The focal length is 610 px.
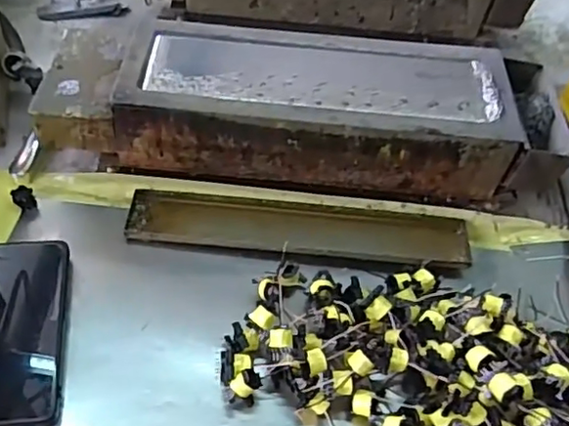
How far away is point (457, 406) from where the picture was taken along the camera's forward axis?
40.9 centimetres

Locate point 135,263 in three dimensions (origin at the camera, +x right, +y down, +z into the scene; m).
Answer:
(-0.129, 0.044, 0.515)

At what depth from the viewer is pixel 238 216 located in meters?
0.560

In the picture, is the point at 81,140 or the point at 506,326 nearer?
the point at 506,326

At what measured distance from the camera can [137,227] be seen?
1.762 ft

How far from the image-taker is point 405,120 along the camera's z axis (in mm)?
523

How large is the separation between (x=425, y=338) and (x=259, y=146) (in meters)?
0.214

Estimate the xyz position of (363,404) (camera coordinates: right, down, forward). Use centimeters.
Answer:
(5.6, 13.8, 42.9)

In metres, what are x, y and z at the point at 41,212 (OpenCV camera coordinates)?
(-0.221, 0.000, 0.543)

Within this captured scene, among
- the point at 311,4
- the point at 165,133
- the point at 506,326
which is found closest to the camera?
the point at 506,326

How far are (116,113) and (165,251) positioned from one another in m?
0.123

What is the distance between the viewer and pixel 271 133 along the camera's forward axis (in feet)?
1.730

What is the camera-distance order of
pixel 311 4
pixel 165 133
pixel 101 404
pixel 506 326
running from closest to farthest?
pixel 101 404 < pixel 506 326 < pixel 165 133 < pixel 311 4

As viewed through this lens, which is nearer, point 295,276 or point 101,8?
point 295,276

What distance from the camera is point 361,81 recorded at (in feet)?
1.817

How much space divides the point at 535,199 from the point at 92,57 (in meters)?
0.440

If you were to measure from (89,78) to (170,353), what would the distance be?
10.17 inches

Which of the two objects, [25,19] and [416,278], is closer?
[416,278]

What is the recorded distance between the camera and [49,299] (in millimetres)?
469

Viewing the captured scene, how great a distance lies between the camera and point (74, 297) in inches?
18.82

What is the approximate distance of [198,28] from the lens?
1.952 feet

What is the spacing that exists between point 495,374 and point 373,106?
0.799ft

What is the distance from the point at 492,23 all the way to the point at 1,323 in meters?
0.607
